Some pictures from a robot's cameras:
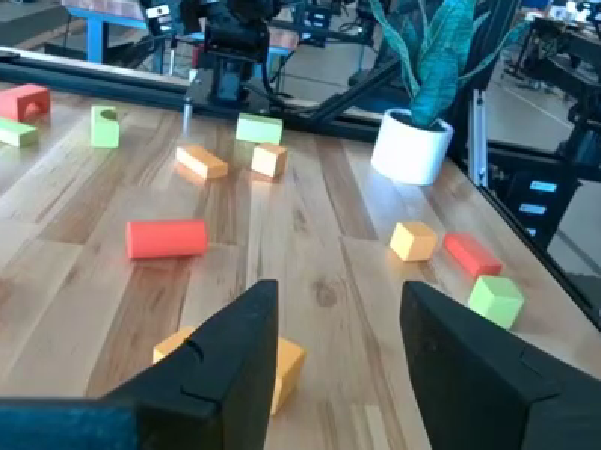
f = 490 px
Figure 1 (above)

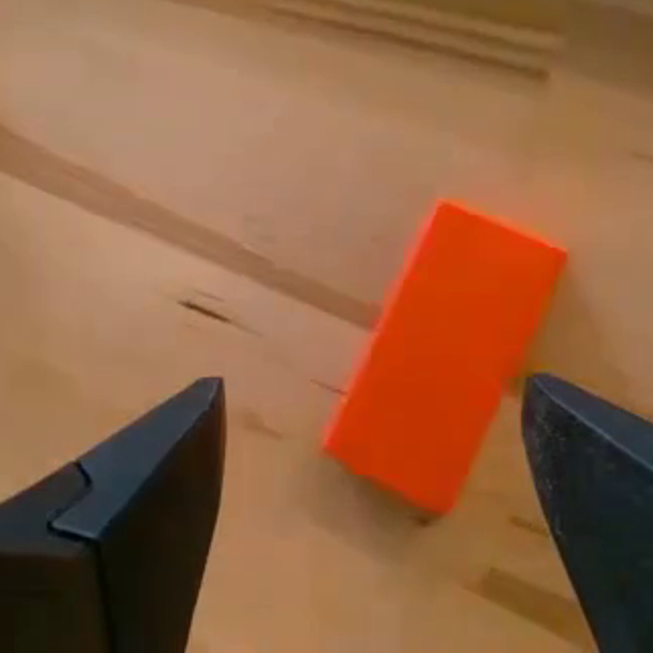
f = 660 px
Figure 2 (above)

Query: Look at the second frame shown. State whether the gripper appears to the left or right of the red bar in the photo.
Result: Left.
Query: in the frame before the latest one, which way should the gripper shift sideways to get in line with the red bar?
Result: Left.
